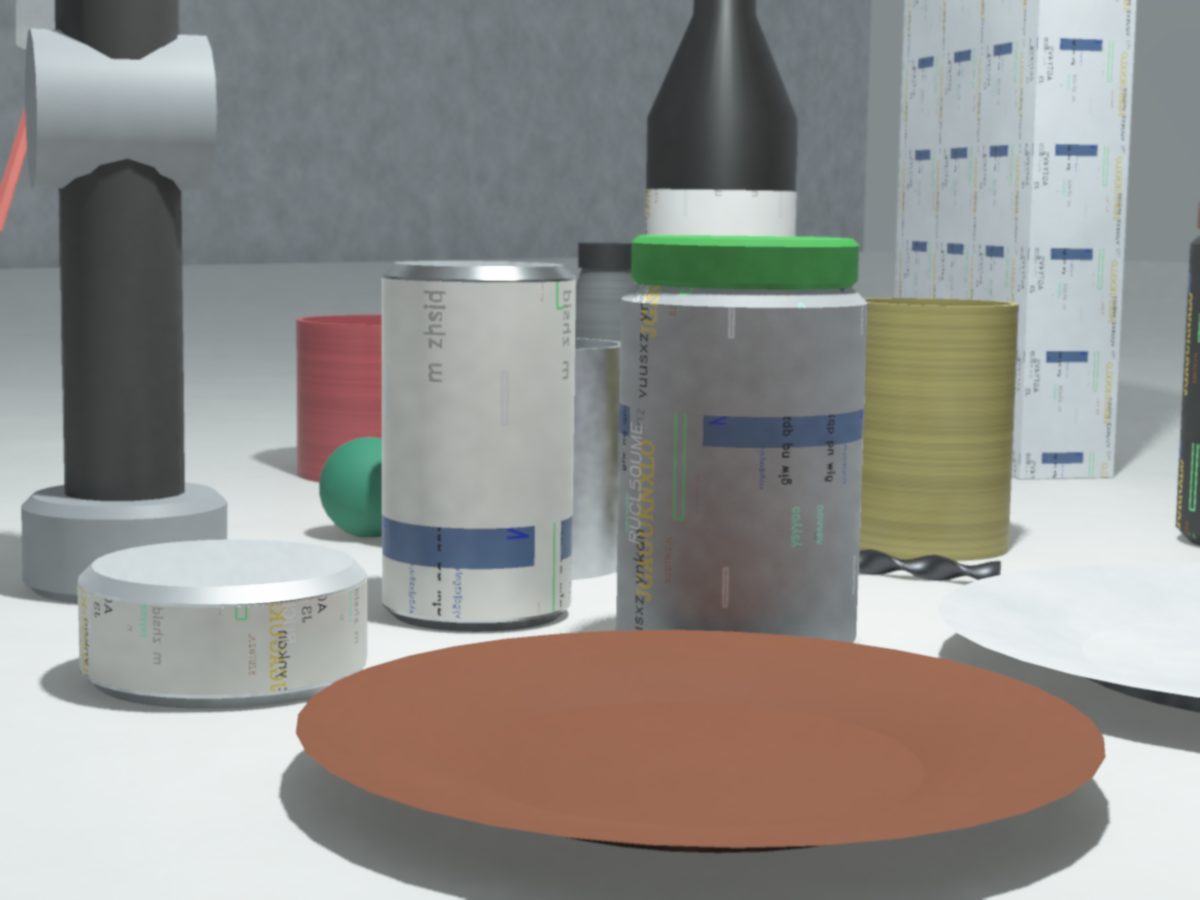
The can located at (x=221, y=622) sits 54.4 centimeters from the camera.
The range from the camera to the mug located at (x=938, y=427) is 78.8 centimeters.
The camera sees the jar located at (x=741, y=436) at a depth of 58.5 centimeters.
Relative to the camera, the surface at (x=461, y=73) sits at a depth of 461.1 centimeters.
Looking at the surface at (x=896, y=306) and the surface at (x=866, y=289), the one further back is the surface at (x=866, y=289).
